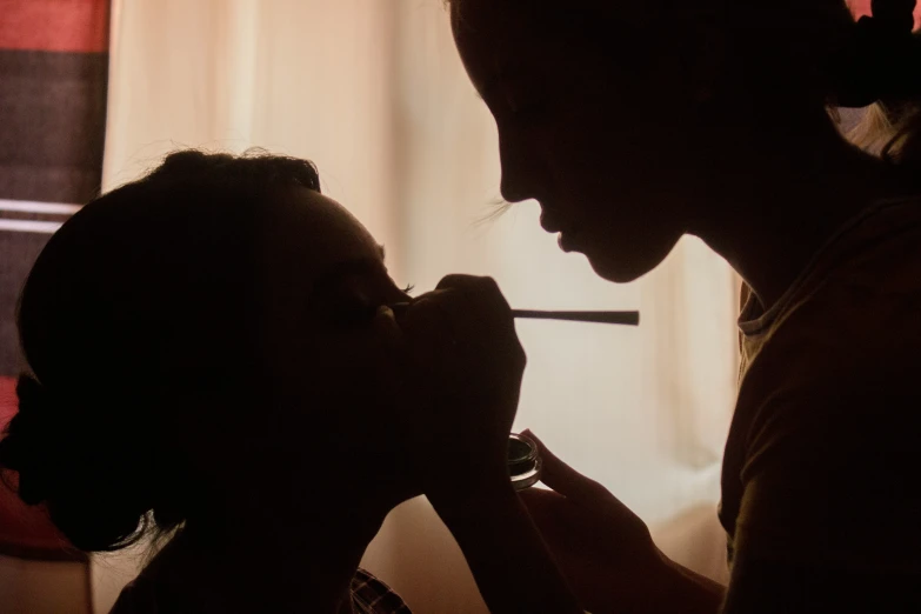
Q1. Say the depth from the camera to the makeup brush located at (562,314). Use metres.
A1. 0.483

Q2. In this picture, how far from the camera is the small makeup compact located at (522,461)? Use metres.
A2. 0.493

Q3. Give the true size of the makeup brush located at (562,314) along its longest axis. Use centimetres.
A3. 16.1

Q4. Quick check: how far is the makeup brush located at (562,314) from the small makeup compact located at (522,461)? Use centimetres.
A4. 9.7

